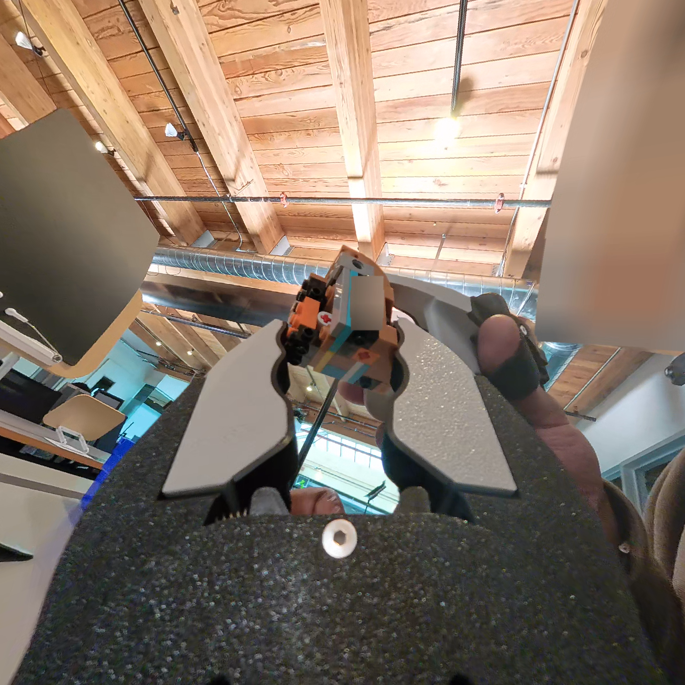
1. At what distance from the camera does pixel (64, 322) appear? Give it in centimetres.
49.7 centimetres
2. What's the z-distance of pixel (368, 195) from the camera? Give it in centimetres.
230.4 centimetres
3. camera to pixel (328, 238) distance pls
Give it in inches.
125.3 inches
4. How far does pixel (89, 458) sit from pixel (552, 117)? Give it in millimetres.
3099 millimetres
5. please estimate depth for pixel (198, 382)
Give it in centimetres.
9.0 centimetres
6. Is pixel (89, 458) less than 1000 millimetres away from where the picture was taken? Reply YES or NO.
NO
